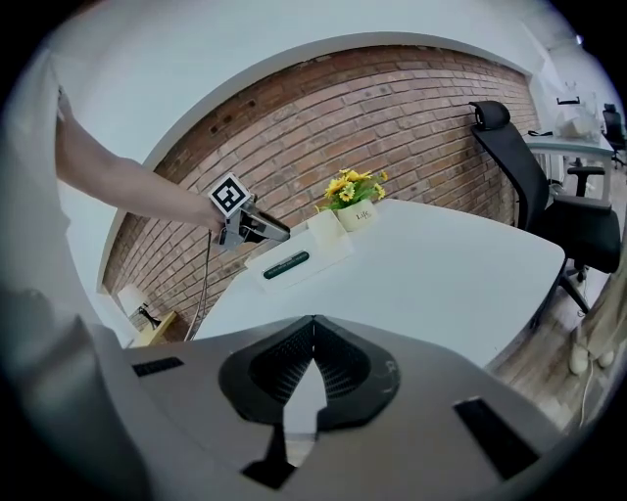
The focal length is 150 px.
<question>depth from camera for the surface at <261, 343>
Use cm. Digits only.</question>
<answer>6.5</answer>
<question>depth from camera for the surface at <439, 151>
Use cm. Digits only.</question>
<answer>51.1</answer>
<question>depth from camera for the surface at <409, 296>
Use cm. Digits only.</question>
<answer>17.4</answer>
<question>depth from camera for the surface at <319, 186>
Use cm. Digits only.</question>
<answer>57.2</answer>
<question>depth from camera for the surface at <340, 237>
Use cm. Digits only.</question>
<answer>33.2</answer>
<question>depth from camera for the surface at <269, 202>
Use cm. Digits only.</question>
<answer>58.5</answer>
